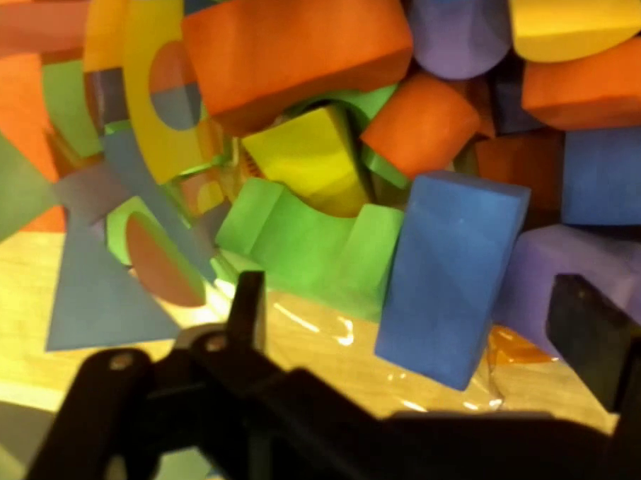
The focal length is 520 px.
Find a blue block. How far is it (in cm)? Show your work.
Location: (465, 209)
Edge pixels: (393, 262), (498, 290)
Size in pixels = √((498 - 393)² + (290 - 262)²) = 109 px
Physical size ≈ 3.8 cm
Distance = focal length × physical size / size in pixels = 520 × 3.8 / 109 = 18.1 cm
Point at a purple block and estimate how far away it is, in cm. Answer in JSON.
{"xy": [459, 27], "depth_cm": 17.9}
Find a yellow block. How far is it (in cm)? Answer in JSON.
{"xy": [576, 17], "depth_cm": 15.8}
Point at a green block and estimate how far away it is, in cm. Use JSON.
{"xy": [321, 254], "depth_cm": 22.6}
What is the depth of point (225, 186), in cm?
23.9
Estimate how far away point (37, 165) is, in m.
0.14
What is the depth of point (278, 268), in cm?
22.5
